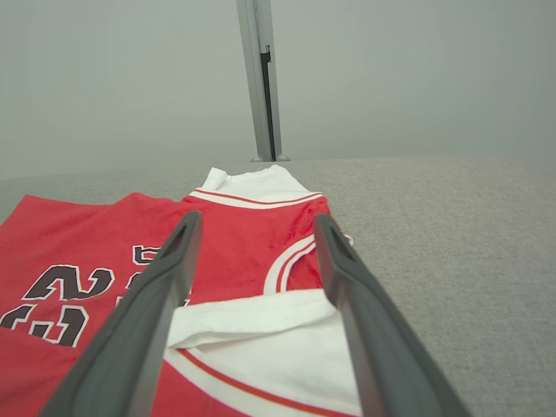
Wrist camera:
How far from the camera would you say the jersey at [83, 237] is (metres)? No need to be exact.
around 0.29 m
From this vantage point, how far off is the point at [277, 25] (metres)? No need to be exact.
around 0.57 m
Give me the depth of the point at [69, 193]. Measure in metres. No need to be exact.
around 0.40 m
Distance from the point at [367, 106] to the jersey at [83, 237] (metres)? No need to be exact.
around 0.60 m
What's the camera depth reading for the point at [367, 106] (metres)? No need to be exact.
around 0.64 m
